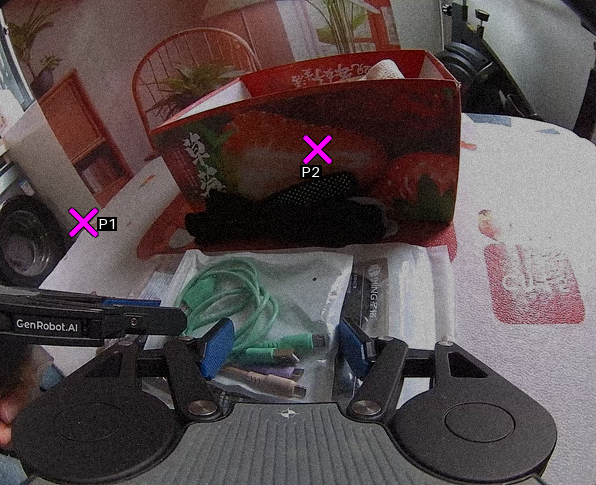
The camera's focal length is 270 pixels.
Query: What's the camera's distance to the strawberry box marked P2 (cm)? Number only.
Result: 21.9
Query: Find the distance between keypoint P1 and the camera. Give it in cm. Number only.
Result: 122.5
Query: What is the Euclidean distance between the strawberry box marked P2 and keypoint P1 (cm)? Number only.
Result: 151.2
